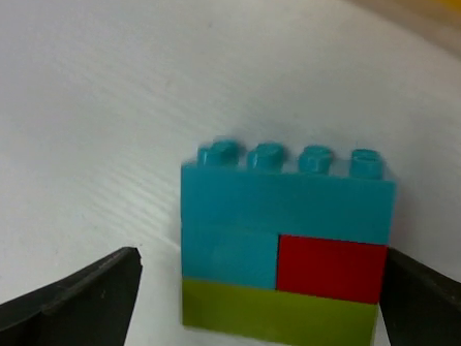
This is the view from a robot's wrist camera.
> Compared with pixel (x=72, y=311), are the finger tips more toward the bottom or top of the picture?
top
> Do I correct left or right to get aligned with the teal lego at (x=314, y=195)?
right
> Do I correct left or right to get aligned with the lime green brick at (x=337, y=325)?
right
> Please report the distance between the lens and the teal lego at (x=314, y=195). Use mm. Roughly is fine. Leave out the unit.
120
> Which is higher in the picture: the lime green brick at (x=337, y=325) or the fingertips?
the fingertips
